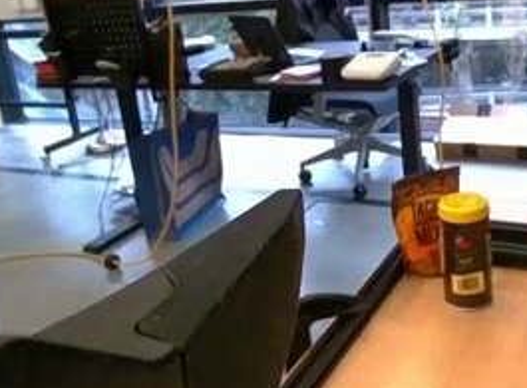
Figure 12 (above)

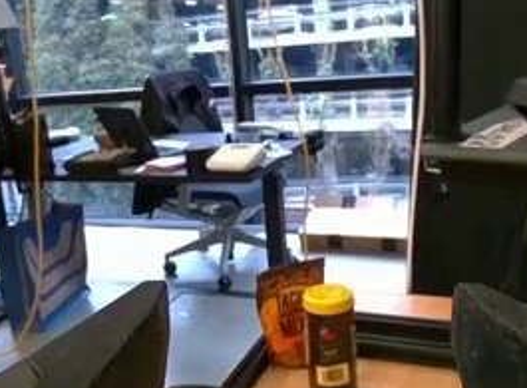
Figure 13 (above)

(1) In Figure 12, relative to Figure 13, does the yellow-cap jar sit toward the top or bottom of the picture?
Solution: top
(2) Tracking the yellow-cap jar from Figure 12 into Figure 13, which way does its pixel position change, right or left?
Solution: left
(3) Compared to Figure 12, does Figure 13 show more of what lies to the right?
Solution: yes
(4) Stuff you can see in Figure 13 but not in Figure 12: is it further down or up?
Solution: up
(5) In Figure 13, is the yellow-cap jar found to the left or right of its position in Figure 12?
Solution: left
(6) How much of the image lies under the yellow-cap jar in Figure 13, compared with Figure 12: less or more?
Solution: less
